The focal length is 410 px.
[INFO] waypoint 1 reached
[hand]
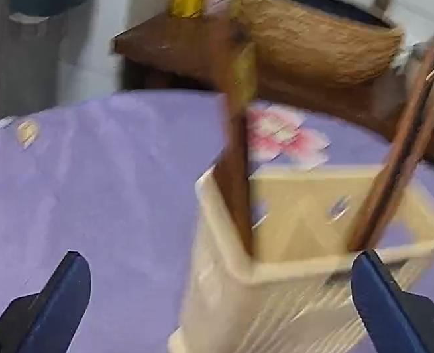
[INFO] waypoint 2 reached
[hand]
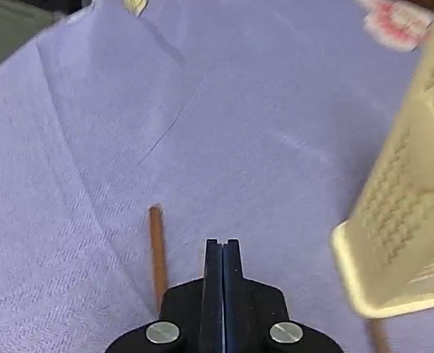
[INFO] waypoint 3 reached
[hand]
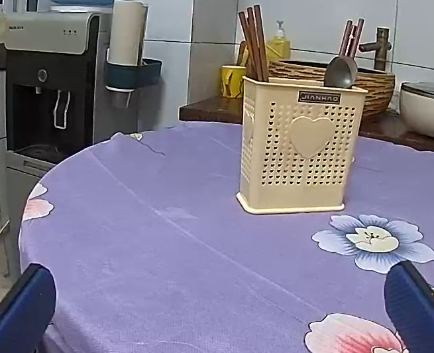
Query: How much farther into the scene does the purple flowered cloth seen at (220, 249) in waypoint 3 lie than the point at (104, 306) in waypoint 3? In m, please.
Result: Depth difference is 0.100 m.
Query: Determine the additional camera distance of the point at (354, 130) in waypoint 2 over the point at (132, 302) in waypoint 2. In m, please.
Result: Around 0.110 m, I think.
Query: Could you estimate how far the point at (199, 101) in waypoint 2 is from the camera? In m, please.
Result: Around 0.294 m.
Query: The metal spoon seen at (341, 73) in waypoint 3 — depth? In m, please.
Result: 0.486 m or so.
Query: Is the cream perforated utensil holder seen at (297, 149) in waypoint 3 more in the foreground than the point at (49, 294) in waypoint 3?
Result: No.
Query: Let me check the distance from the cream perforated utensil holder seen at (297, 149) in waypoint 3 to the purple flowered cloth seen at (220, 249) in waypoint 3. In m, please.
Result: I get 0.153 m.
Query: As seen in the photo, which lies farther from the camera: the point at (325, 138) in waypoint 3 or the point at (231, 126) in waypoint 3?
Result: the point at (231, 126) in waypoint 3
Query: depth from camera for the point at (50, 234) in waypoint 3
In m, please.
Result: The depth is 0.391 m.
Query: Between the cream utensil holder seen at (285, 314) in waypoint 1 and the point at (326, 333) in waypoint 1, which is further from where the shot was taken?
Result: The point at (326, 333) in waypoint 1 is further away.
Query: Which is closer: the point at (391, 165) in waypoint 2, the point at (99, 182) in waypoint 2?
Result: Going with the point at (391, 165) in waypoint 2.
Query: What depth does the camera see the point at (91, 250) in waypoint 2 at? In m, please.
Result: I'd estimate 0.205 m.
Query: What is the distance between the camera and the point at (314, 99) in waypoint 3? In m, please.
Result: 0.447 m from the camera.
